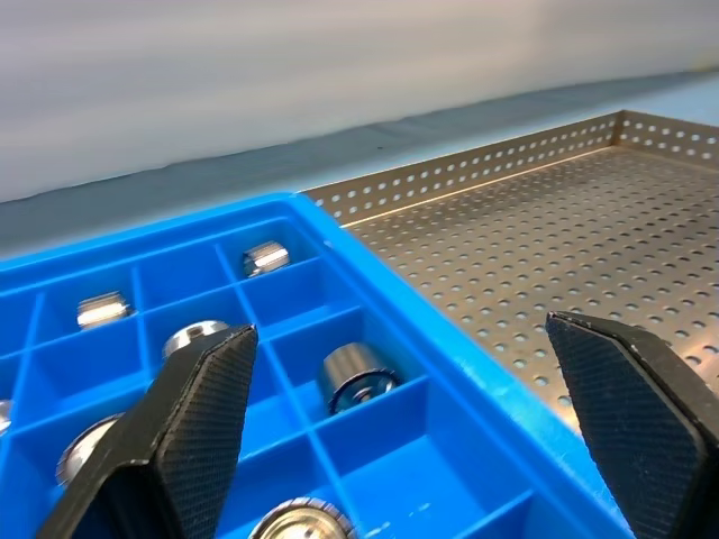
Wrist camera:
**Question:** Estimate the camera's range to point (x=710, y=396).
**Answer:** Estimated at 6.6cm.

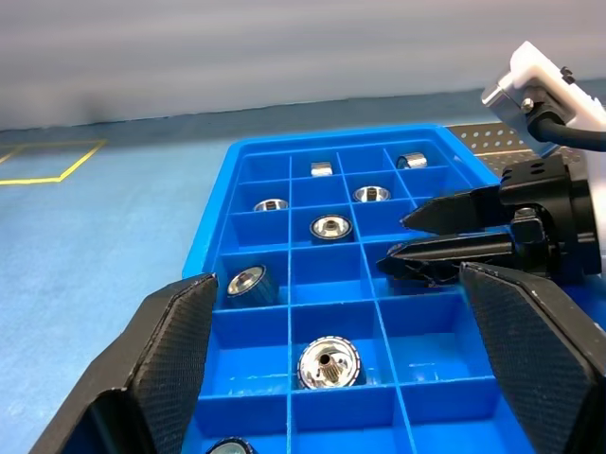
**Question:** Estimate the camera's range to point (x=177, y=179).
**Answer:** Estimated at 49.2cm.

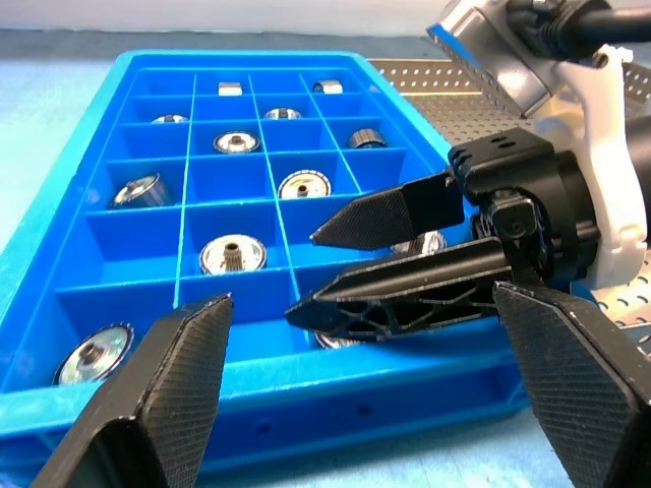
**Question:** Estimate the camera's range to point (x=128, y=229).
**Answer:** Estimated at 22.7cm.

